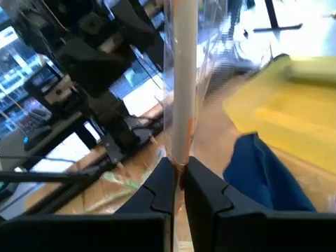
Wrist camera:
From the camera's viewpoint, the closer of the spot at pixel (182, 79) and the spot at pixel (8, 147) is the spot at pixel (182, 79).
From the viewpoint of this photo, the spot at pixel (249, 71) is 62.7 centimeters away.
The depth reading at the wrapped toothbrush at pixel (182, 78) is 8.1 centimeters.
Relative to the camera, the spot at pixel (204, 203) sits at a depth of 6.6 centimeters.
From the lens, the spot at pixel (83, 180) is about 56.2 centimeters away.
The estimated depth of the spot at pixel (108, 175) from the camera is 53.1 centimeters.
